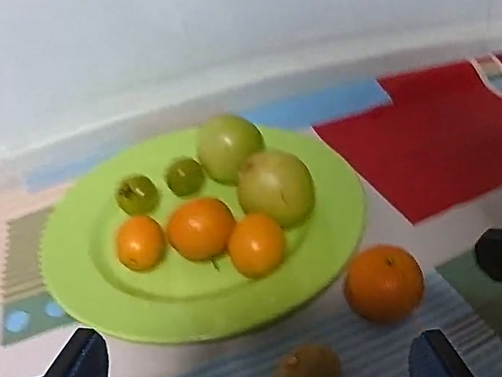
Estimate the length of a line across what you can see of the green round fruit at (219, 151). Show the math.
Real size ≈ 4.7 cm
Edge pixels: (205, 170), (245, 120)
Size in pixels = sqrt((245 - 205)^2 + (170 - 120)^2) = 64 px
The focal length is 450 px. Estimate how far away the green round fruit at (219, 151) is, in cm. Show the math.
Distance = focal length * real size / size in pixels = 450 * 4.7 / 64 = 33.0 cm
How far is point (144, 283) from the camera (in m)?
0.265
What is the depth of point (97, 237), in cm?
29.8
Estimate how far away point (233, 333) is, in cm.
21.5
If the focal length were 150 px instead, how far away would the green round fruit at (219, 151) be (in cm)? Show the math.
Distance = focal length * real size / size in pixels = 150 * 4.7 / 64 = 11.0 cm
